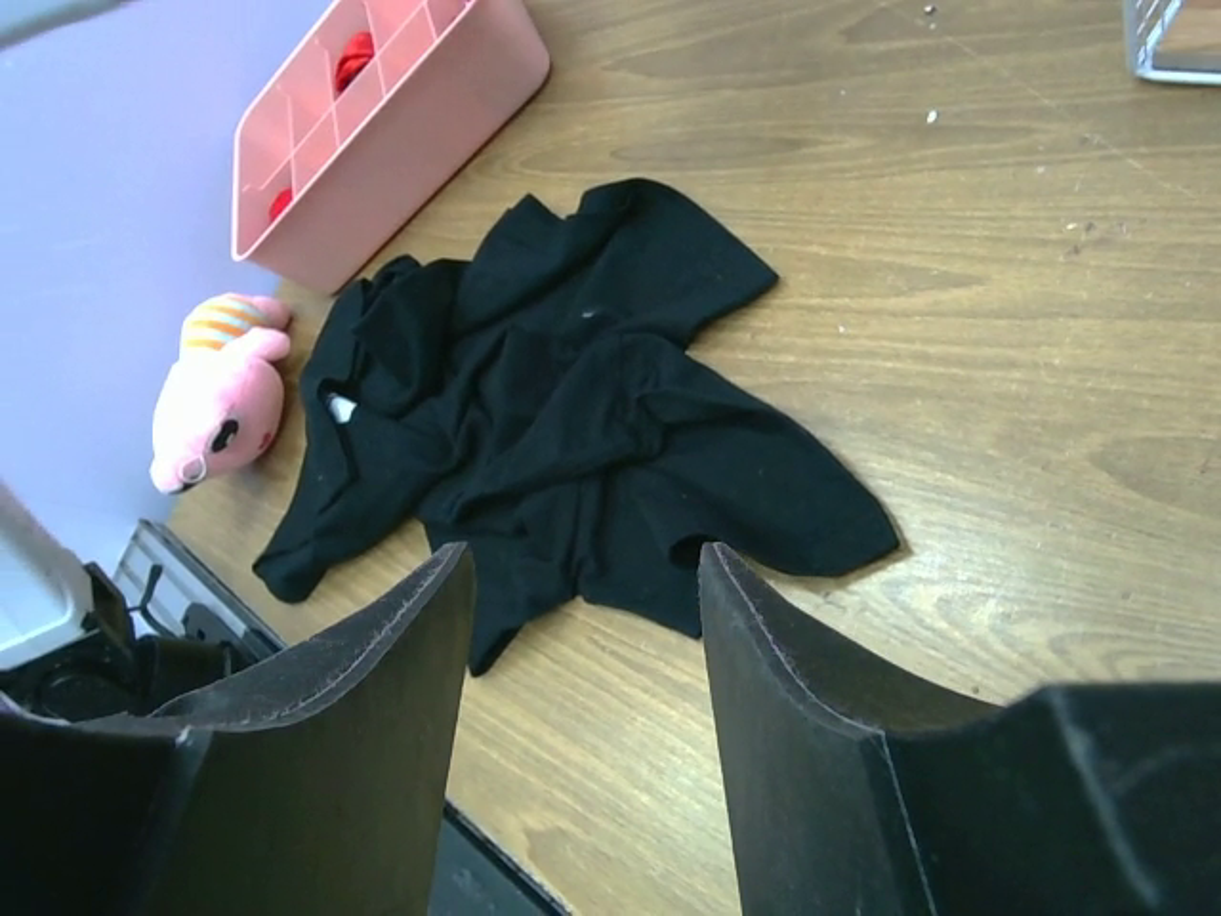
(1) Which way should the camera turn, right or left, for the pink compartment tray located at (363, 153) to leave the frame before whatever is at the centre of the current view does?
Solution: right
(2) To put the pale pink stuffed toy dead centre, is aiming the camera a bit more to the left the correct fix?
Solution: yes
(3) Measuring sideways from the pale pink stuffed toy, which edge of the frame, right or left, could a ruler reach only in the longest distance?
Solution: right
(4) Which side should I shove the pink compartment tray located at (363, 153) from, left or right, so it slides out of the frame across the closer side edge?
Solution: right
